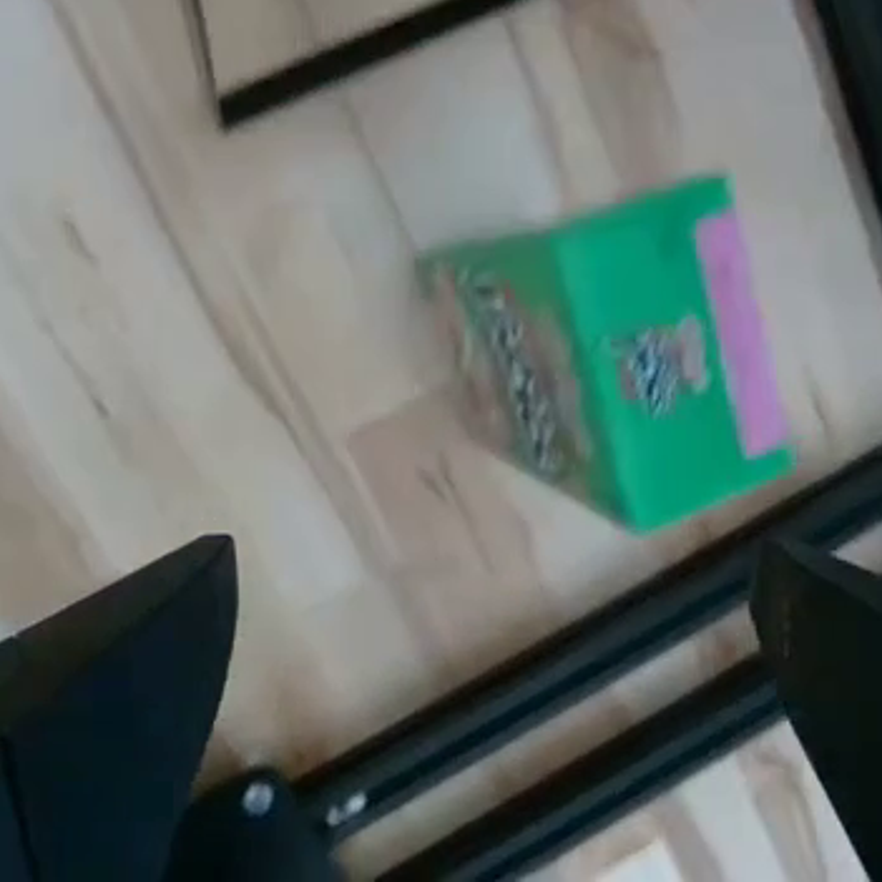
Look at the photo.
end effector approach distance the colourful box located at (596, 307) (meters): 0.07
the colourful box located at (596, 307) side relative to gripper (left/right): right
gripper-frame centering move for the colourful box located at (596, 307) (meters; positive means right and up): (0.03, 0.02)
